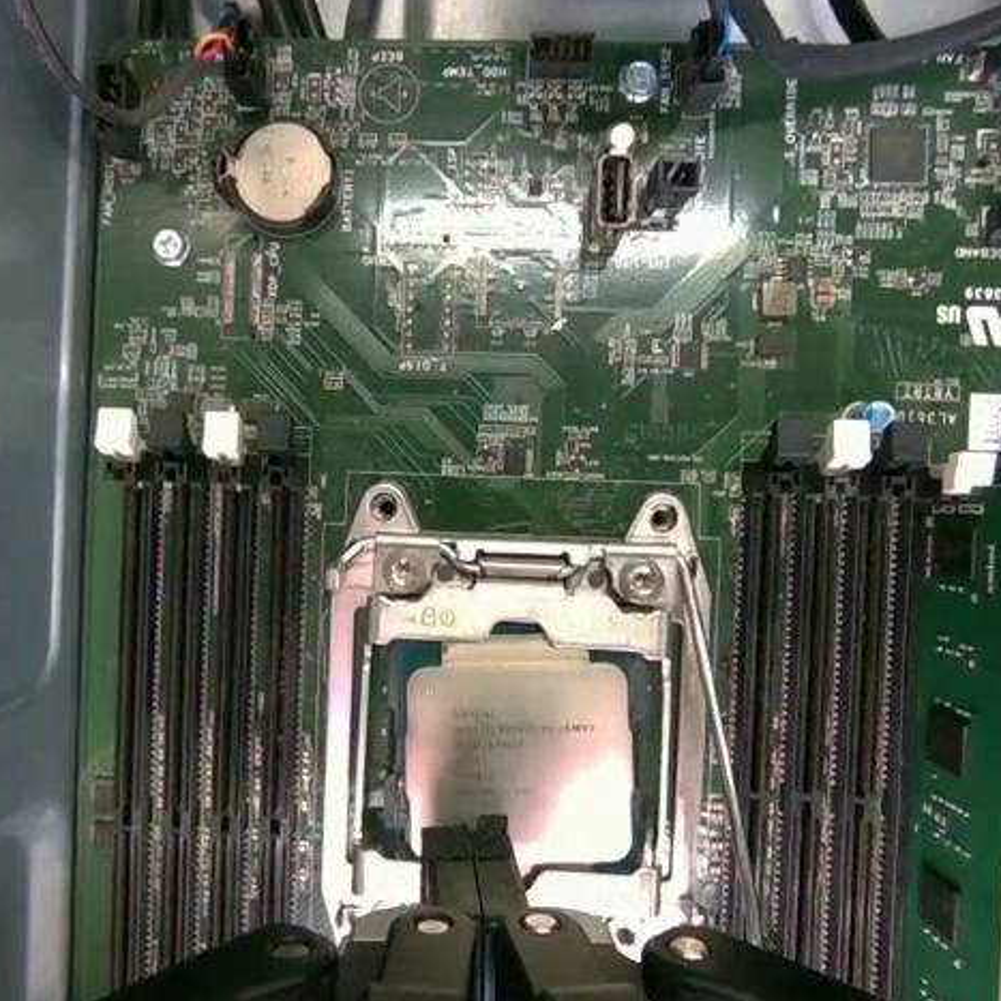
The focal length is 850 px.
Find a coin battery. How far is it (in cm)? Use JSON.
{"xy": [277, 172], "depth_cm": 16.9}
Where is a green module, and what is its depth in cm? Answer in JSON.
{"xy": [969, 742], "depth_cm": 14.5}
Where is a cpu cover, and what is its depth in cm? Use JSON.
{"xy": [374, 723], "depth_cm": 17.1}
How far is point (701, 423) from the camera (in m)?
0.17
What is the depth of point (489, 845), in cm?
14.4
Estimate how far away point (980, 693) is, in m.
0.14
